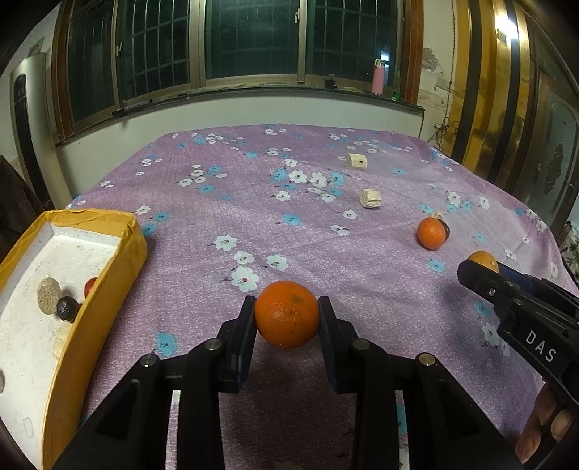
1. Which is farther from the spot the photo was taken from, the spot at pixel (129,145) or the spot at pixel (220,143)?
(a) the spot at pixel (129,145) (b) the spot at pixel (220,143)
(a)
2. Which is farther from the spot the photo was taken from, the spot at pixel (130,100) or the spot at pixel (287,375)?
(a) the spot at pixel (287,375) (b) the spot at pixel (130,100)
(b)
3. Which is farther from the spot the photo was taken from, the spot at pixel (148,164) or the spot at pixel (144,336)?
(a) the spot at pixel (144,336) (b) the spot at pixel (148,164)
(b)
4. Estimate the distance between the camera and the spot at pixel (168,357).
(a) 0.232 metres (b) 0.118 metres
(b)
